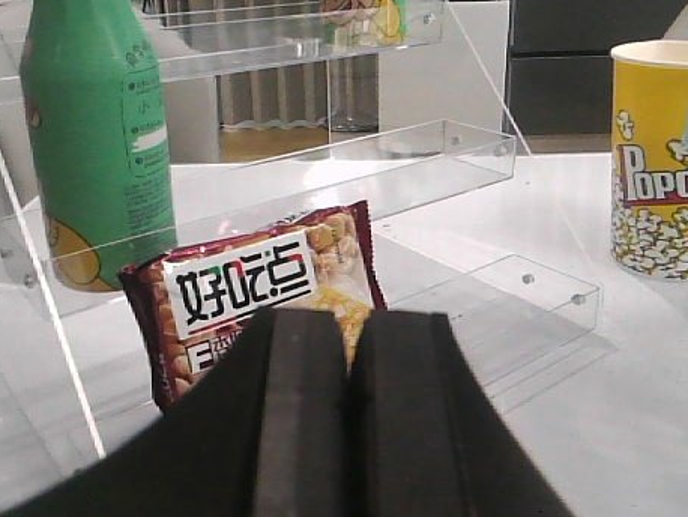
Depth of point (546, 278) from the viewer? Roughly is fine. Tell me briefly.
Point (546, 278) lies at roughly 61 centimeters from the camera.

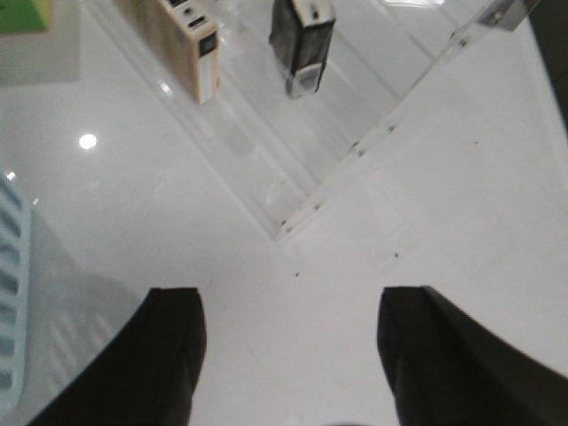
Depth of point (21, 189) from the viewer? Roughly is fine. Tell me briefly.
Point (21, 189) lies at roughly 36 centimeters from the camera.

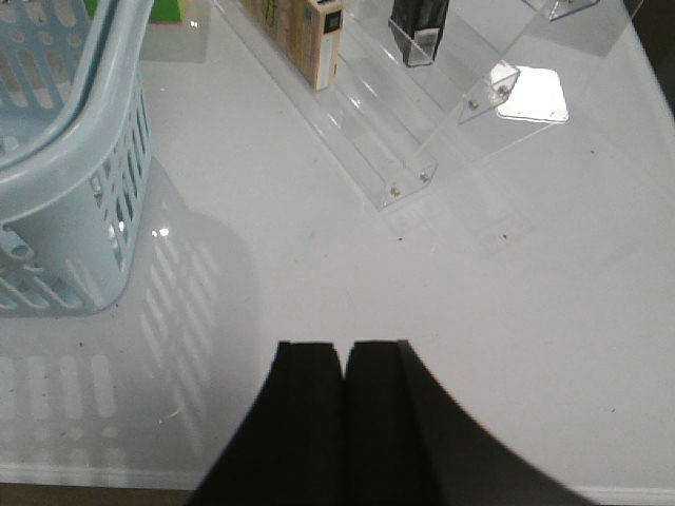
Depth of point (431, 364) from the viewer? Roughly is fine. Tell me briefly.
Point (431, 364) lies at roughly 37 centimeters from the camera.

